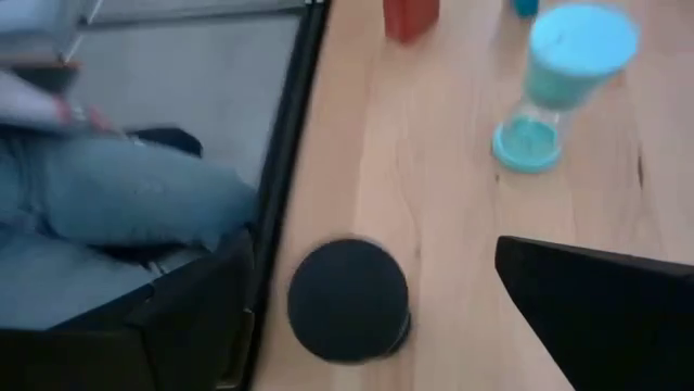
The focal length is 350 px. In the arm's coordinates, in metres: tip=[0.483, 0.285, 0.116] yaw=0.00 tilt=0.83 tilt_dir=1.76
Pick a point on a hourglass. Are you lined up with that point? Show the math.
Hourglass: at (566, 63)
Spot straight below the gripper: (388, 274)
Offset right in the image ~ 0.084 m
Offset up in the image ~ 0.089 m
Image right, in the arm's axes = (cos(yaw), sin(yaw)) = (cos(0.00), sin(0.00)) = (1.000, 0.000)
Image up, in the arm's axes = (-sin(yaw), cos(yaw)) = (0.000, 1.000)
Move = offset right * image right + offset up * image up = 0.084 * (1.000, 0.000) + 0.089 * (0.000, 1.000) = (0.084, 0.089) m
Goal = tip + move = (0.483, 0.285) + (0.084, 0.089) = (0.567, 0.374) m
Length of the move = sqrt(0.084**2 + 0.089**2) = 0.122 m
Lined up (within 0.02 m)? 0.122 >= 0.02, so no
